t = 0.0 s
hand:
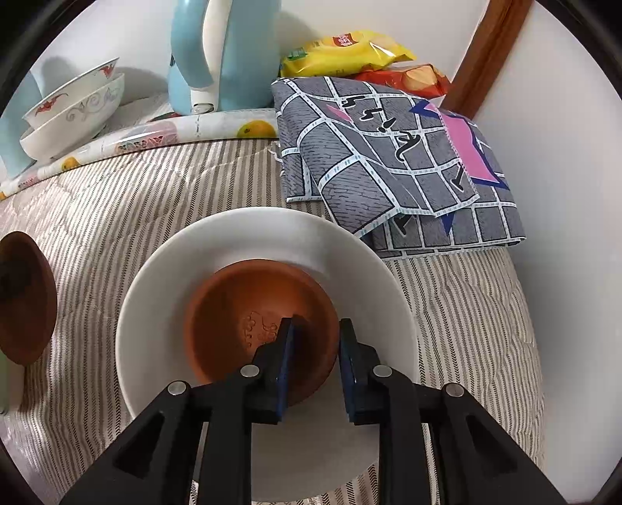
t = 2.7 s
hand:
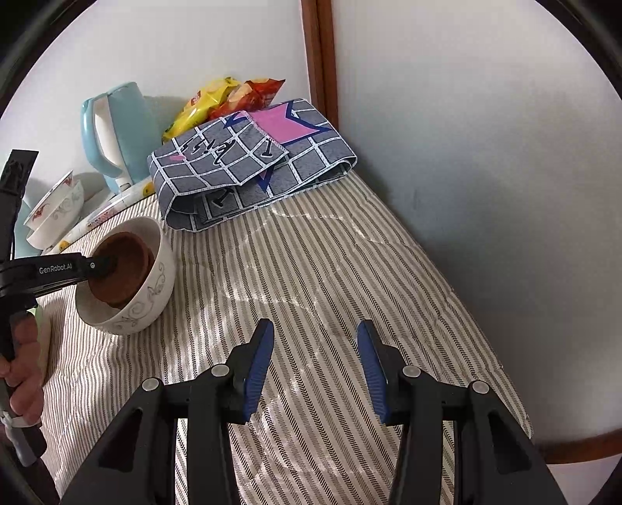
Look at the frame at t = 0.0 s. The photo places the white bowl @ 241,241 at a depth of 106 millimeters.
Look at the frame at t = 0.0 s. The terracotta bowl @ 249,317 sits 114 millimeters from the camera.
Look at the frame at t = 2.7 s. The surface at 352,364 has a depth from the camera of 168 millimeters.
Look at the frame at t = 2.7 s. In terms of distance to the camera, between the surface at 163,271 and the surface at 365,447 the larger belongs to the surface at 163,271.
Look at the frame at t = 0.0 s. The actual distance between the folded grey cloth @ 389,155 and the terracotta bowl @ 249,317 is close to 167 millimeters.
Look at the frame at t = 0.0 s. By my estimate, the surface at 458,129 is 205 millimeters from the camera.
